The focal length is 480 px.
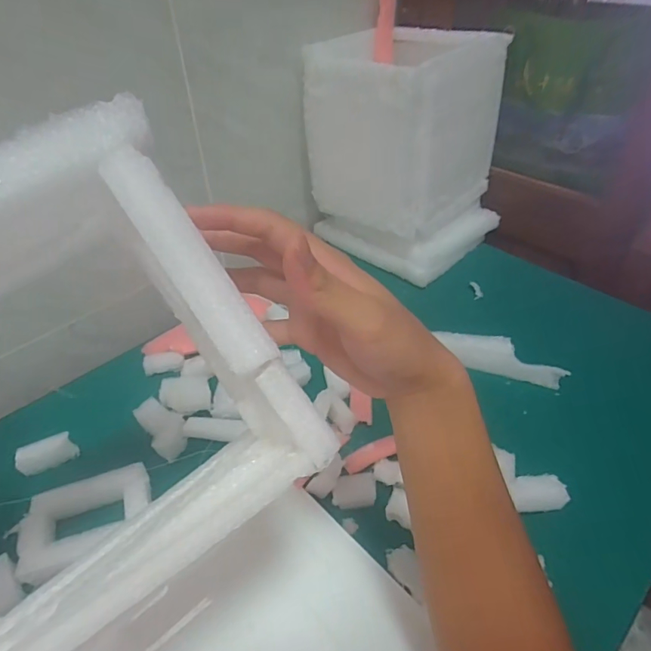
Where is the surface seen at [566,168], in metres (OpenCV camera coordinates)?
(0.431, -0.280, 0.860)

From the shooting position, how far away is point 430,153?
0.65m

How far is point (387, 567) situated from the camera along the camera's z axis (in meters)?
0.42

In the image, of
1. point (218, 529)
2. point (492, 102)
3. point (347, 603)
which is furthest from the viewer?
point (492, 102)

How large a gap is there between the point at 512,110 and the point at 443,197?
0.25m

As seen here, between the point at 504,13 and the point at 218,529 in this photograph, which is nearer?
the point at 218,529

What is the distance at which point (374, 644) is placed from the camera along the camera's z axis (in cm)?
37.5

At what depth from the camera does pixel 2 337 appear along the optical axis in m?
0.58

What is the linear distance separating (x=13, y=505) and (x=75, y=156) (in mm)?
447

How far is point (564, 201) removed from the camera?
79.0 centimetres

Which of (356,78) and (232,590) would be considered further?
(356,78)

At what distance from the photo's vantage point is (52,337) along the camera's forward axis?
624 millimetres

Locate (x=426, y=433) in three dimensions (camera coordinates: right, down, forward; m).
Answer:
(0.059, 0.063, 0.281)

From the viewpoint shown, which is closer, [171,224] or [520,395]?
[171,224]

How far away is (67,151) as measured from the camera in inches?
7.76

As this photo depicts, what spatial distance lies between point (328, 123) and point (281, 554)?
56.2cm

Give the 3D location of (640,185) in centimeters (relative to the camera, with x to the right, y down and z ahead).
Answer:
(44.6, -19.8, 68.1)

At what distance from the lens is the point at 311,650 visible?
1.225 ft

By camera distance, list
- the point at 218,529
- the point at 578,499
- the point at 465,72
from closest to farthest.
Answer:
the point at 218,529
the point at 578,499
the point at 465,72

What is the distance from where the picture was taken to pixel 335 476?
0.47 meters

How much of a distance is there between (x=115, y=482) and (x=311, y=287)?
366mm

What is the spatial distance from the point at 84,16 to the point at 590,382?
0.72m

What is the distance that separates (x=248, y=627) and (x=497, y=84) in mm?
733
